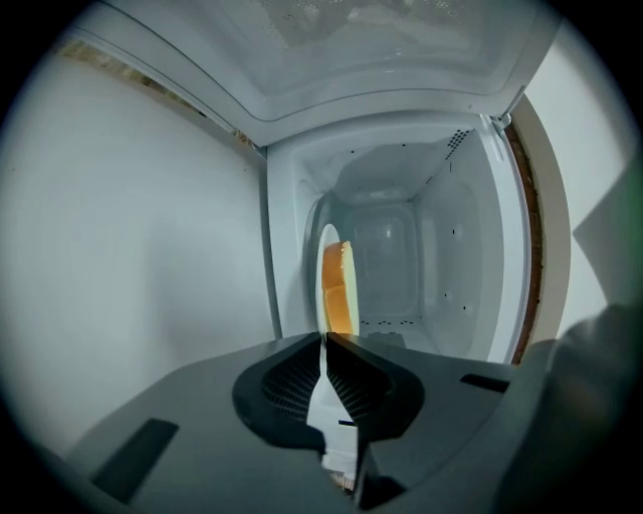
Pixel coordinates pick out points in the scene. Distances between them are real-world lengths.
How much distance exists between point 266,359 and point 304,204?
13.5 cm

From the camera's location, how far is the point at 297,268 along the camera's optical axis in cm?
13.5

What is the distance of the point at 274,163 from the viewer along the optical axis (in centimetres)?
13.2

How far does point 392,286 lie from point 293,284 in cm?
29.9

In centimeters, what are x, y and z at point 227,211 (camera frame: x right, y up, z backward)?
(-7.7, 3.7, -10.9)

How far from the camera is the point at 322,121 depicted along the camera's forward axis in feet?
0.31

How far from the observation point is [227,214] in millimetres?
109

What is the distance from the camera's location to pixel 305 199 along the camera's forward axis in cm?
15.1

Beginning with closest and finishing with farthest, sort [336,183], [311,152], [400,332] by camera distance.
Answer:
[311,152], [336,183], [400,332]

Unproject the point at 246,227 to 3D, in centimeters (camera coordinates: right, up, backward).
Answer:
(-6.9, 2.7, -12.9)

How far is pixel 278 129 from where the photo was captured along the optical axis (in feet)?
0.32

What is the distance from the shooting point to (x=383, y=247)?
354 millimetres

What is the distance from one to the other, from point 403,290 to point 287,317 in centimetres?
31.3

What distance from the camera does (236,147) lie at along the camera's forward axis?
113mm

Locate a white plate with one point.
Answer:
[329, 408]

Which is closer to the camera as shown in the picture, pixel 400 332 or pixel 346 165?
pixel 346 165

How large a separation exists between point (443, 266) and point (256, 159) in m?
0.33

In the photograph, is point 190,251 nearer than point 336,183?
Yes
